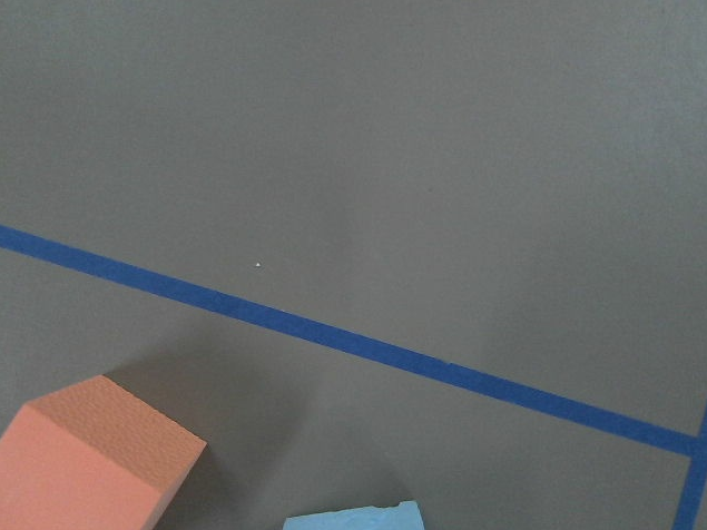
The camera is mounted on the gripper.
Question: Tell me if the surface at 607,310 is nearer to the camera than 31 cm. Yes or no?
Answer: yes

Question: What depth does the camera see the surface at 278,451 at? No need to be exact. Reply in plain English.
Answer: From the look of it, the surface at 278,451 is 24 cm from the camera.

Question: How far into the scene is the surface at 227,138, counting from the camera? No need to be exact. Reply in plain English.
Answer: The distance between the lens and the surface at 227,138 is 25 cm.

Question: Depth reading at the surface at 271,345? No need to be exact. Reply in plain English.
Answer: From where the picture was taken, the surface at 271,345 is about 24 cm away.

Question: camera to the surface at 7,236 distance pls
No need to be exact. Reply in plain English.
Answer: Relative to the camera, the surface at 7,236 sits at a depth of 24 cm.

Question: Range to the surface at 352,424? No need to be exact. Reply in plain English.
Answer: The range from the camera to the surface at 352,424 is 24 cm.

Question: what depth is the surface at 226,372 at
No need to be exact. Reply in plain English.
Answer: The surface at 226,372 is at a depth of 24 cm.

